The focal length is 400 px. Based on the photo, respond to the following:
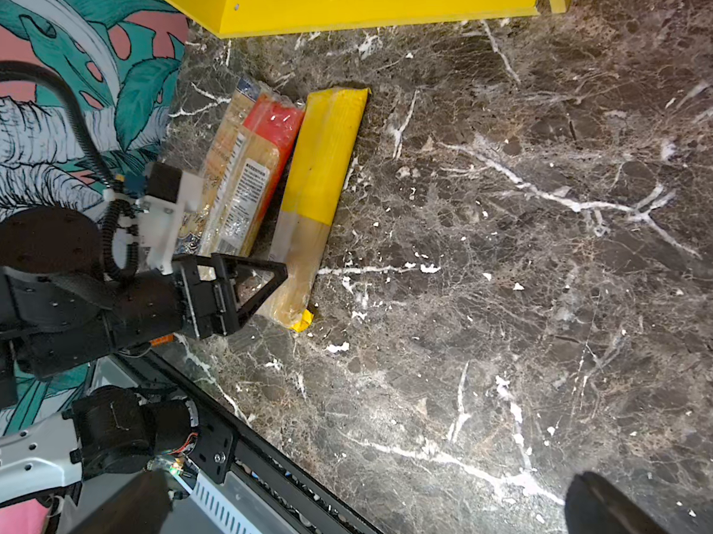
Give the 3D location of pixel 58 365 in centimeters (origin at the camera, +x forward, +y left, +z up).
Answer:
(30.2, 22.1, -6.8)

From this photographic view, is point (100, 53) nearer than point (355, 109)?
No

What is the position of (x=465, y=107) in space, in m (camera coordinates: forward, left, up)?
(0.394, -0.109, 0.148)

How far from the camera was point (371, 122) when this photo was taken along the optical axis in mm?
459

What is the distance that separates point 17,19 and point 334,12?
45.1 centimetres

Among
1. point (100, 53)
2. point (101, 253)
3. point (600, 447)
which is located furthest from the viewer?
point (100, 53)

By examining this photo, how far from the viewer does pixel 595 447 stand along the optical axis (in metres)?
0.307

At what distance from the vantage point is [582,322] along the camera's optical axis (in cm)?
32.0

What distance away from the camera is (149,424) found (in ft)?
1.684

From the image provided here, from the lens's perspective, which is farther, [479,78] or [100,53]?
[100,53]

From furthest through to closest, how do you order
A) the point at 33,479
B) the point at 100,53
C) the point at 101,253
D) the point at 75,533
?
the point at 100,53 > the point at 33,479 > the point at 101,253 > the point at 75,533

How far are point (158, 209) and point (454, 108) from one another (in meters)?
0.302

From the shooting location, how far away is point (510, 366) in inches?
13.67

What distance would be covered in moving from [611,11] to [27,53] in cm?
73.6

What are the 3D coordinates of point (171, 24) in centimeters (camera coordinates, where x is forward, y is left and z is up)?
(72.4, 33.2, 40.9)

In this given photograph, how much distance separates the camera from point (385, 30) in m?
0.458

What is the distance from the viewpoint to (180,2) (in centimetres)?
56.8

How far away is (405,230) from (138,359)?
1.693 feet

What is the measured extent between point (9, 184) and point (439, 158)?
632 mm

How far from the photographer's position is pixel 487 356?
0.358 meters

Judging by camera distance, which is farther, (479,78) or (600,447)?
(479,78)

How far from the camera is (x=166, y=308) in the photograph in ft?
1.136

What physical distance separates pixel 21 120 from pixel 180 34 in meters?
0.299
